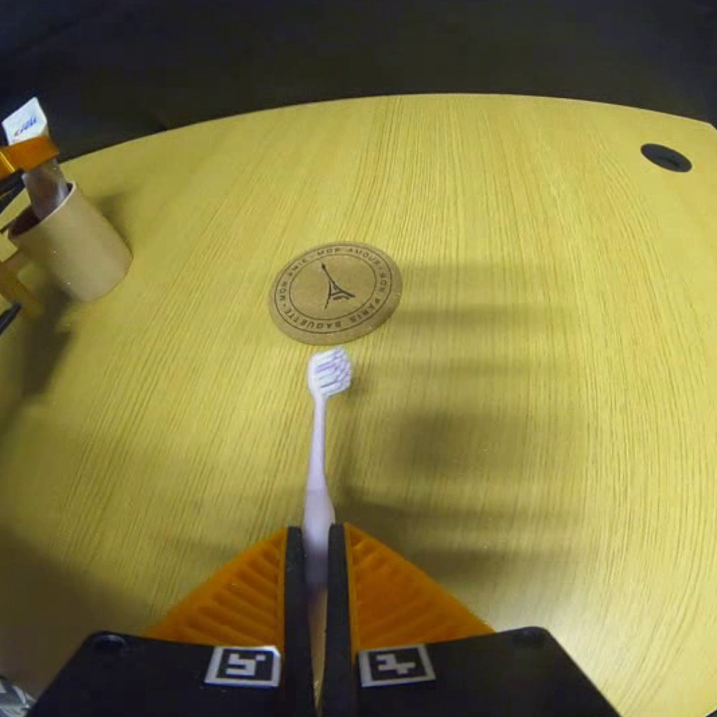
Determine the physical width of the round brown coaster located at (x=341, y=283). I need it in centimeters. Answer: 9.6
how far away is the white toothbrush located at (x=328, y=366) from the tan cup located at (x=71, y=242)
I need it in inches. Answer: 10.1
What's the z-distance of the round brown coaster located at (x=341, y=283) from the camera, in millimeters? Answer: 308
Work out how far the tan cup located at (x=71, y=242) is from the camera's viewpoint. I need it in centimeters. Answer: 31.8
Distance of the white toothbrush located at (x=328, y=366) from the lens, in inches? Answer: 8.0
